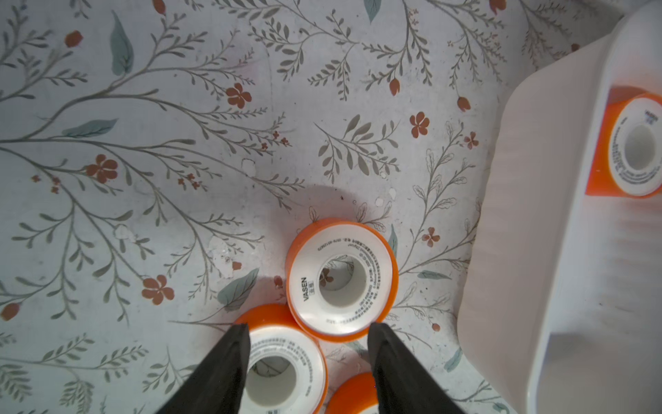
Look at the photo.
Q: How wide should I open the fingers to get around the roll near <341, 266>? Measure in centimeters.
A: roughly 7.0 cm
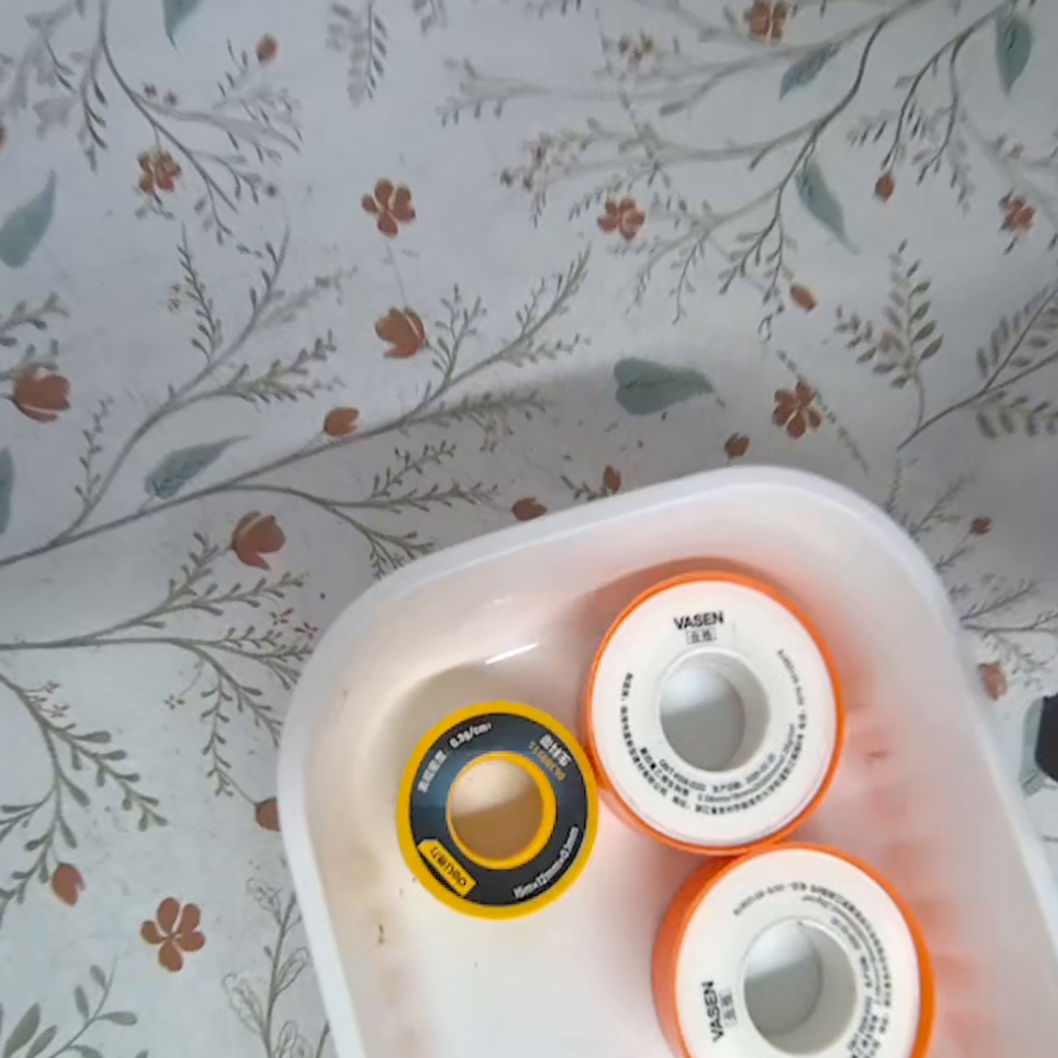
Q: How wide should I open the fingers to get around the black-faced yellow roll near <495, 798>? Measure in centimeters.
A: roughly 5.1 cm
